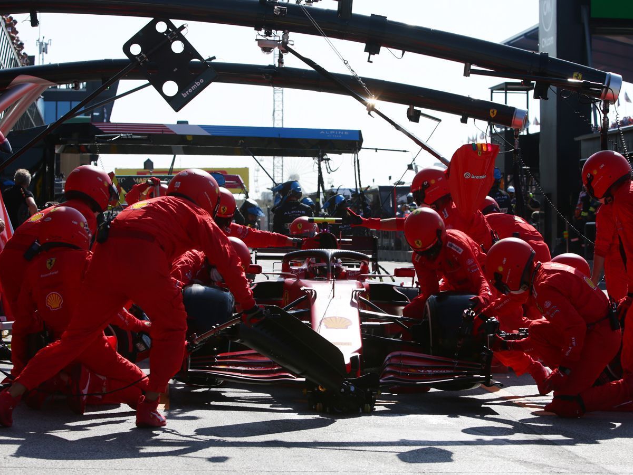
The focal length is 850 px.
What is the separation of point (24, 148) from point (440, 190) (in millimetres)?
4429

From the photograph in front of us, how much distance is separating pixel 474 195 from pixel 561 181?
13.7 m

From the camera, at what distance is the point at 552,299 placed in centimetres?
588

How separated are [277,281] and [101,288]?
299cm

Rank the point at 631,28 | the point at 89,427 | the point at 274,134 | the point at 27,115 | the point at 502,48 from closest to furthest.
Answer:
1. the point at 89,427
2. the point at 502,48
3. the point at 274,134
4. the point at 631,28
5. the point at 27,115

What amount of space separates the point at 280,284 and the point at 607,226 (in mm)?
3173

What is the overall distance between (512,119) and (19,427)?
6.47 meters

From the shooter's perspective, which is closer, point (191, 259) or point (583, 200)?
point (191, 259)

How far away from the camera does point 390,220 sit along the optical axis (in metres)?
10.1

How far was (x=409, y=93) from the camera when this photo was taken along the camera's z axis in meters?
9.77

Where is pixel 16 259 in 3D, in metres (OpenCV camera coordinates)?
(-2.35, 0.17, 6.73)

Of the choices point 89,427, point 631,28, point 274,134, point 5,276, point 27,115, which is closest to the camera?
point 89,427

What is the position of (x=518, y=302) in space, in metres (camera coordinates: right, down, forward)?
(1.52, 0.49, 6.34)

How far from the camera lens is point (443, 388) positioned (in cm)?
624

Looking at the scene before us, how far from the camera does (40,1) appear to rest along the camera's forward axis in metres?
7.85

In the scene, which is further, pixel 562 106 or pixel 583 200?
pixel 562 106

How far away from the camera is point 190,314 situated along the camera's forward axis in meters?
6.57

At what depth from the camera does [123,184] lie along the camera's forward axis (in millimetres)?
26814

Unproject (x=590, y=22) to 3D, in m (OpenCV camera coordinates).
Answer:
(6.84, -5.36, 21.00)

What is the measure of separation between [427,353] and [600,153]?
204cm

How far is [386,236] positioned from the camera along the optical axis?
33558mm

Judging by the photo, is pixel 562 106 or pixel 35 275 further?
pixel 562 106

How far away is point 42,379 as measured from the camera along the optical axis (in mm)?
5286
